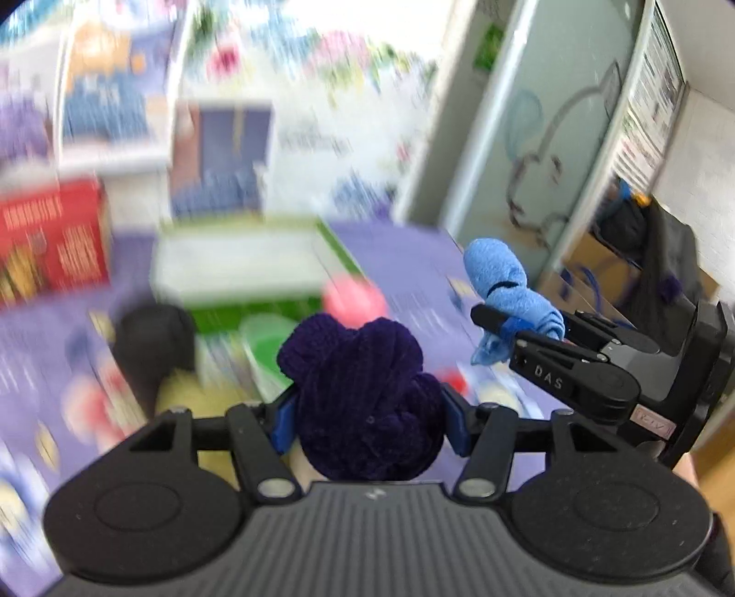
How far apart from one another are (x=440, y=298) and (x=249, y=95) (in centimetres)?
47.6

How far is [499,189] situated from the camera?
0.893 meters

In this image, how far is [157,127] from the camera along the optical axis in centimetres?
38.7

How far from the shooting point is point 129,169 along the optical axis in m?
0.412

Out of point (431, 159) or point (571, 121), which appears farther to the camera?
point (571, 121)

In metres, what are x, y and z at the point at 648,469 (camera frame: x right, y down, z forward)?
(0.060, 0.037, 0.052)

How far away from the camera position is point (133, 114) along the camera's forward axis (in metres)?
0.352

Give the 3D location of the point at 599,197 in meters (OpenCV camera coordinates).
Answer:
(0.932, -0.454, 1.175)

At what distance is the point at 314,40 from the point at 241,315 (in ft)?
1.486

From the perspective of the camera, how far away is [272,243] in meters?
0.559

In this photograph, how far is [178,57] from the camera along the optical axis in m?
0.341

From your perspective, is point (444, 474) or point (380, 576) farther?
point (444, 474)

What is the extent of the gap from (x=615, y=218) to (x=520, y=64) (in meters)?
0.857

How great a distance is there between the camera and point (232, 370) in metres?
0.341

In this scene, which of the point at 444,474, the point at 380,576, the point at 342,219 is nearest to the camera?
the point at 380,576

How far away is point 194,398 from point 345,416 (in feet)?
0.479

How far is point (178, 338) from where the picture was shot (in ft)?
0.777
